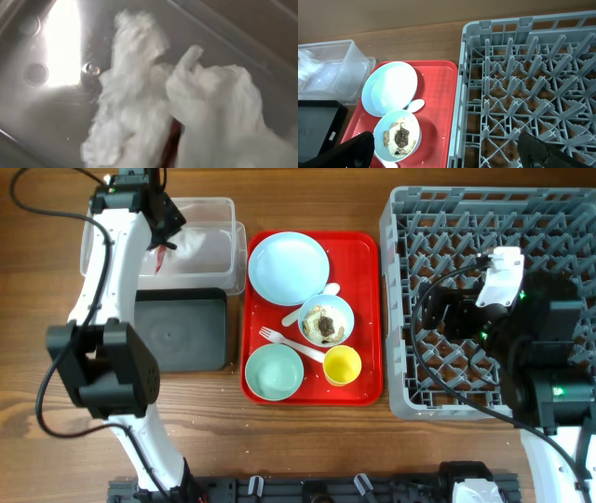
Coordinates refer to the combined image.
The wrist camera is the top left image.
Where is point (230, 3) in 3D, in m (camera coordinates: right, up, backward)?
(0.069, 0.068, -0.240)

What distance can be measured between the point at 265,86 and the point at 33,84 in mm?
187

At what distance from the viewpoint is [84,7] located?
24.0 cm

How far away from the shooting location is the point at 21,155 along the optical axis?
0.766 ft

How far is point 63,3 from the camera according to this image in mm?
241

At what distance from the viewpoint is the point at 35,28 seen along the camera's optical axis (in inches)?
9.50

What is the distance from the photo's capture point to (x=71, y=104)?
23.7 centimetres

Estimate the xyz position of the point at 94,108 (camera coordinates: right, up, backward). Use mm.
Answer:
(-42, -20, -235)

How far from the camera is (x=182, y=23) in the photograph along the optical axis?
23.8 cm

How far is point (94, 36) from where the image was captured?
238 millimetres

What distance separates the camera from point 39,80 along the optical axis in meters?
0.239

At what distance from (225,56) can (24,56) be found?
0.527ft

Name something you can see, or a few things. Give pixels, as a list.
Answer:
- napkins (196, 112)

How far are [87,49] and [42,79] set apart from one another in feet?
0.138

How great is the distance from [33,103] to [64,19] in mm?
71
